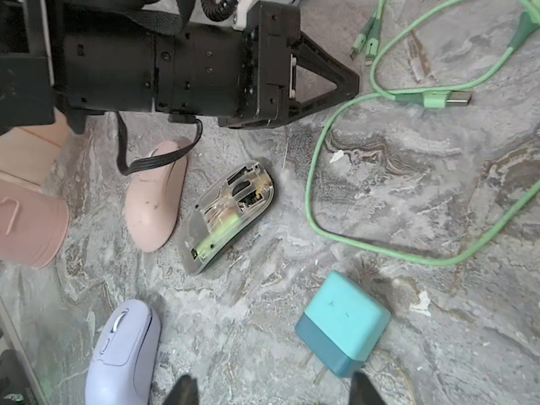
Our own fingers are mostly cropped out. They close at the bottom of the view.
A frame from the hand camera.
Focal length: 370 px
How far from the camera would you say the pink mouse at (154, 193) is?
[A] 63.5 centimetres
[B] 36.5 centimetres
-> B
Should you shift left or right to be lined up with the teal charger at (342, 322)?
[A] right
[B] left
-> A
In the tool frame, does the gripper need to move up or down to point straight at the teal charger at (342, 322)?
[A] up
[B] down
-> B
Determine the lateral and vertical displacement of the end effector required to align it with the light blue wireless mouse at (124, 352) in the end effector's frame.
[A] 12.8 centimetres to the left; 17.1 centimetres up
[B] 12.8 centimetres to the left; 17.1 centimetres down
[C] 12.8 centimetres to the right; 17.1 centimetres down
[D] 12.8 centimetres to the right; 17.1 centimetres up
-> B
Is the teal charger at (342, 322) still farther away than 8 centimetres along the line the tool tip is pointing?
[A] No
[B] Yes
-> B
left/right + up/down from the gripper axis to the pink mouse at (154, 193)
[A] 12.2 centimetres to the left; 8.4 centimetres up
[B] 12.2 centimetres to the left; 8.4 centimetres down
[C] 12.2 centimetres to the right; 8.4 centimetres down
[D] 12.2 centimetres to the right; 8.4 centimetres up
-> B
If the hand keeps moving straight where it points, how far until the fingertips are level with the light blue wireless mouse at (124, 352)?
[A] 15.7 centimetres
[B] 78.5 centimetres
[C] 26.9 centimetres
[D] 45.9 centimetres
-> A
